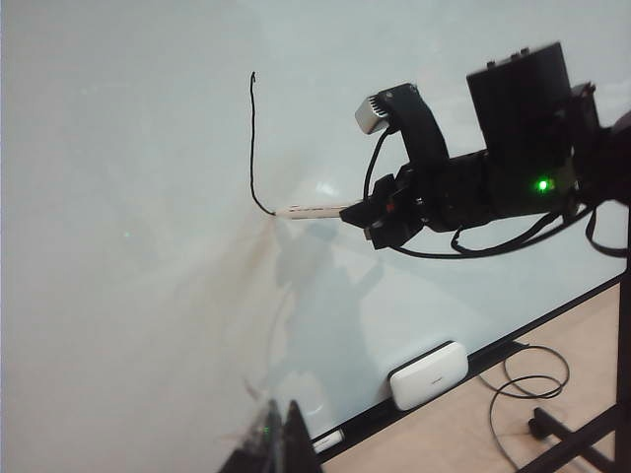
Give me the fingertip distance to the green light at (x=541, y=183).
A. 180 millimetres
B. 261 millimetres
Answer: B
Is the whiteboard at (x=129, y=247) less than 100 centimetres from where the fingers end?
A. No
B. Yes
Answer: B
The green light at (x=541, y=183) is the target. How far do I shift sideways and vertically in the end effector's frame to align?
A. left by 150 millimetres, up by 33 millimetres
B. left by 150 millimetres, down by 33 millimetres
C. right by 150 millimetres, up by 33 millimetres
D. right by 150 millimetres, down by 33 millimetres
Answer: D
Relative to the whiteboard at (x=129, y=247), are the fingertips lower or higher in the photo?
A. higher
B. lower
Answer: B
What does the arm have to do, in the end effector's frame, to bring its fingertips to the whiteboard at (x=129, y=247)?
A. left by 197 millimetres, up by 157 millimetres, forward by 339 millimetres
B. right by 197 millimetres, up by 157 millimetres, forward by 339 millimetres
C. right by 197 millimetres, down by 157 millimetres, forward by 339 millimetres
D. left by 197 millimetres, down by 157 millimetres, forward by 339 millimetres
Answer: D
